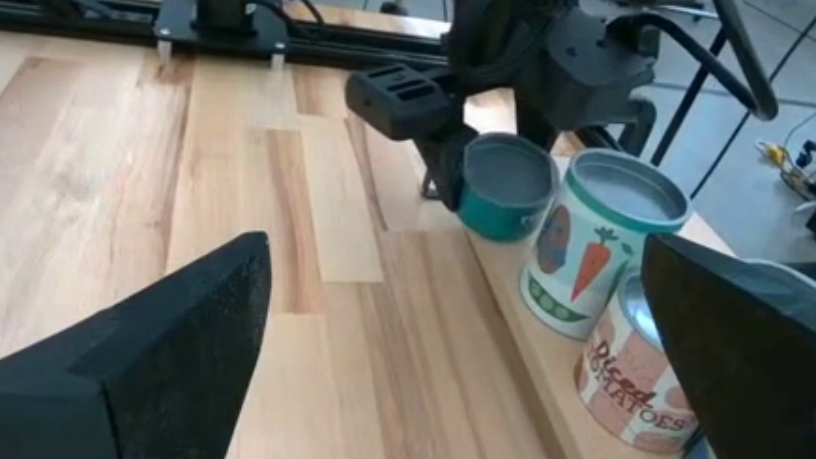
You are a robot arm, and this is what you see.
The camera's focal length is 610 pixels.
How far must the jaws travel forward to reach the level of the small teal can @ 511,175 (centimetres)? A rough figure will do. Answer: Around 27 centimetres
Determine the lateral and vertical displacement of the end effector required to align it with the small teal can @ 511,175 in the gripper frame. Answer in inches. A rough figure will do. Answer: Right 2 inches, down 4 inches
